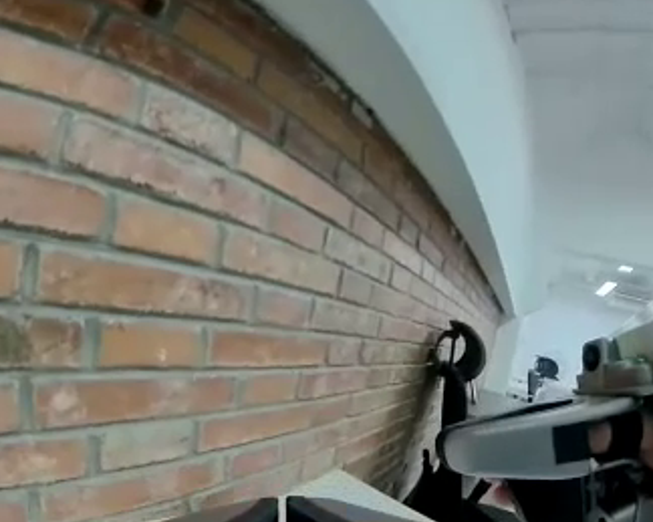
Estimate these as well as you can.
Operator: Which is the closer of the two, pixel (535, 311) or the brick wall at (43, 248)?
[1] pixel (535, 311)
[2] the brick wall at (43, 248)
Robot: 2
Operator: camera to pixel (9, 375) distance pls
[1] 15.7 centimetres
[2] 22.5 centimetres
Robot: 1
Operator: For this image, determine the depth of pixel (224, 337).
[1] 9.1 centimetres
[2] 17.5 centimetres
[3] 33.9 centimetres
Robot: 3
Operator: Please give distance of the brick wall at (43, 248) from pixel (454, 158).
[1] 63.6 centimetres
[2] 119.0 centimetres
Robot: 1
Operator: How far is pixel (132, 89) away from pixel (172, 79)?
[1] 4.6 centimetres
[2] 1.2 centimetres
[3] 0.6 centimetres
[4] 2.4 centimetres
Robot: 1
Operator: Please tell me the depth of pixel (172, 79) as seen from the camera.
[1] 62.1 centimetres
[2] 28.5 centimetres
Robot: 2
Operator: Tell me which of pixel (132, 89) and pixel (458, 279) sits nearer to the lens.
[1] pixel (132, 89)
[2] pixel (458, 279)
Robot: 1
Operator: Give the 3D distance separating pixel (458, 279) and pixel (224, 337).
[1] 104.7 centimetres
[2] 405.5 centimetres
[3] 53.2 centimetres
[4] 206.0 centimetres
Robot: 1
